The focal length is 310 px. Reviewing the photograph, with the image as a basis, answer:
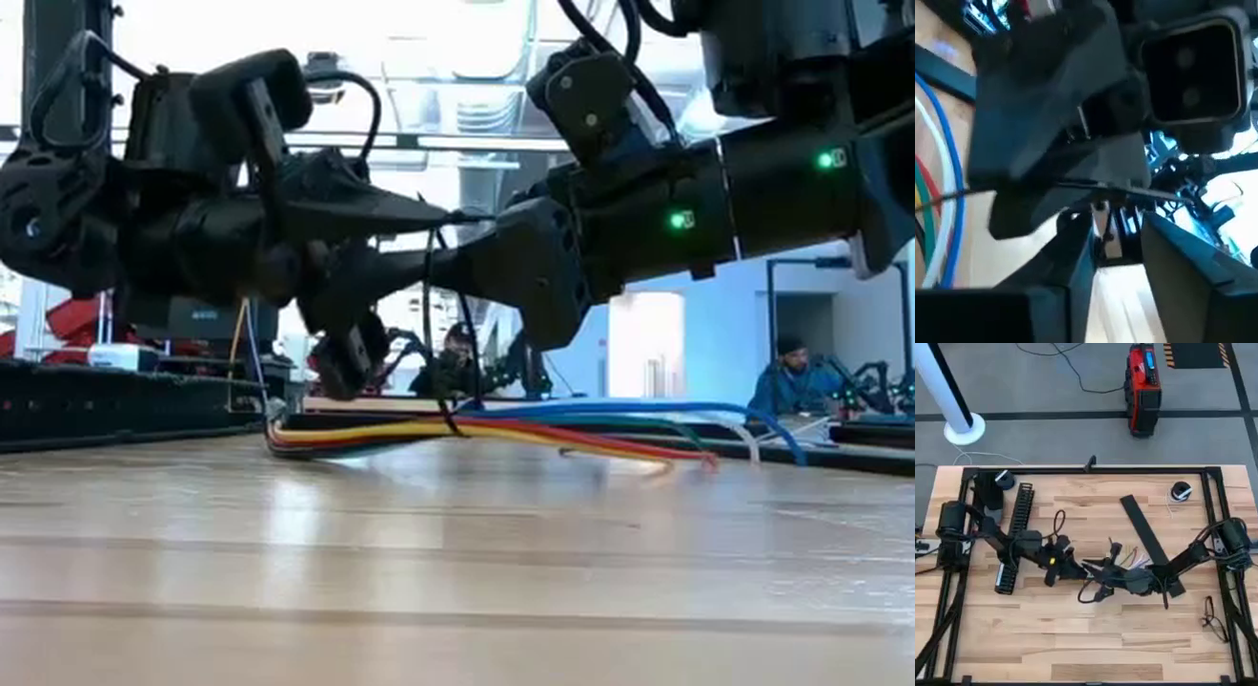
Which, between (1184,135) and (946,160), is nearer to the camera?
(1184,135)

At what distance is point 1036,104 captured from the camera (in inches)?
3.63

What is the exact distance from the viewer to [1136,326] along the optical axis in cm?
30.2

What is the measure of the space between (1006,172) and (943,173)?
0.17 m

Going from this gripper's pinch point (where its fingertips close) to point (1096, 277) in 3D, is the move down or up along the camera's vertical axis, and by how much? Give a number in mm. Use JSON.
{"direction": "down", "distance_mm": 85}

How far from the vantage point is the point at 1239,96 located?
13.4cm

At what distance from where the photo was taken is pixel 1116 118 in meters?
0.14

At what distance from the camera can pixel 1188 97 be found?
0.474 ft

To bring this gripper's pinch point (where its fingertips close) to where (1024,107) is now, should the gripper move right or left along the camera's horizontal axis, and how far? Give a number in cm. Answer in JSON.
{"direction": "left", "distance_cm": 3.2}

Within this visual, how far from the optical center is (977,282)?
19.1 cm

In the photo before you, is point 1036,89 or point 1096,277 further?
point 1096,277

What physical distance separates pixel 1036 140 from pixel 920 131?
19.5cm

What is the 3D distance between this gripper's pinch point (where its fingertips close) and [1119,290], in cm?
24.0

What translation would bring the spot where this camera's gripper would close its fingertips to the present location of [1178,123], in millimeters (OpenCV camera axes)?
(31, -43, 39)

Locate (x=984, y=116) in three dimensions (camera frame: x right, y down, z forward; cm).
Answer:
(-3.1, -1.7, 9.5)

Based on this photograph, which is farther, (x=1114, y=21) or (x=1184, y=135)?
(x=1184, y=135)

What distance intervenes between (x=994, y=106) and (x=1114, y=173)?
0.06m

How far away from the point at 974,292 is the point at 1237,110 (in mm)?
135

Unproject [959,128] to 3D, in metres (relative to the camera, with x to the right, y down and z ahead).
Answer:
(-0.120, -0.041, 0.294)

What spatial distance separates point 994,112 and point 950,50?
357mm

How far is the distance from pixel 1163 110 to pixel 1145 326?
0.843 ft

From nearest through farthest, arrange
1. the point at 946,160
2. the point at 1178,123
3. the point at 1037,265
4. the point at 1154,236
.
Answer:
1. the point at 1037,265
2. the point at 1154,236
3. the point at 1178,123
4. the point at 946,160

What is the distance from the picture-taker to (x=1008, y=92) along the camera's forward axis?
0.336 feet

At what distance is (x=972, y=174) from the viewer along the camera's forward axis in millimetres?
88

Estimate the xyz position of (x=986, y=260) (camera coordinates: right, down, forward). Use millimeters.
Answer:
(-67, 60, 209)

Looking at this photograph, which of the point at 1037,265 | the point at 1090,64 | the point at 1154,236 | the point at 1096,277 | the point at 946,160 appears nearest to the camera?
the point at 1037,265

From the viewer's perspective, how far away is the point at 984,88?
10.9cm
